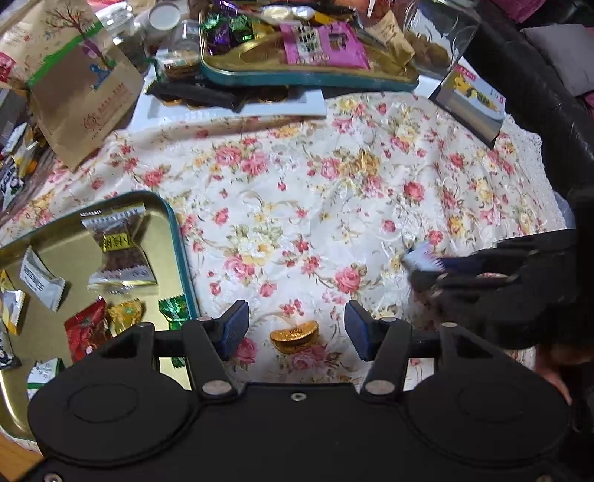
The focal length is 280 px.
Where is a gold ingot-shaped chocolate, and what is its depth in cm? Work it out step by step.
Location: (295, 336)
Endpoints: (273, 345), (318, 332)
Size in the image = sqrt((318 - 273)**2 + (345 - 332)**2) = 47 px
Actual size ~ 3.6 cm
Distance from the camera = focal length * actual size / size in the image = 280 * 3.6 / 47 = 21.4 cm
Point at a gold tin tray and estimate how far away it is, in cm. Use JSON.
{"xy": [175, 237], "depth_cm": 20.3}
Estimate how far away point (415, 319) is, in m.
0.227
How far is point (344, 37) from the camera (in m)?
0.273
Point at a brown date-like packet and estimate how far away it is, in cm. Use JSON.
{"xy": [119, 256], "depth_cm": 19.3}
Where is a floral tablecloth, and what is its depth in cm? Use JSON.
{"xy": [316, 193], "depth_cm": 26.1}
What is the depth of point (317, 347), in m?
0.211
